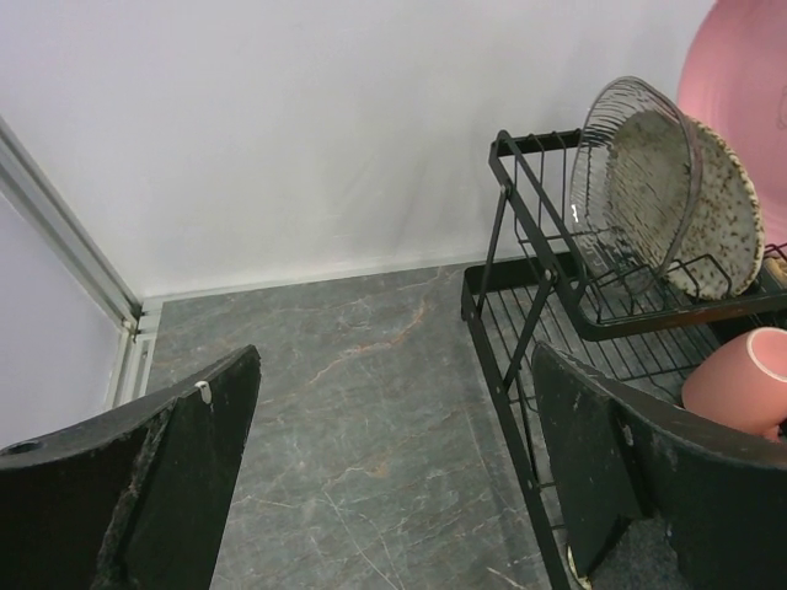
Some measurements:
(1) Sliding the camera sideways to get the speckled plate at 726,232 out of the shot quickest, which way should it move, left or right?
Solution: left
(2) Pushing the pink plate at 733,79 from its left side in the image, would it travel toward the edge or the middle of the photo?
Solution: the edge
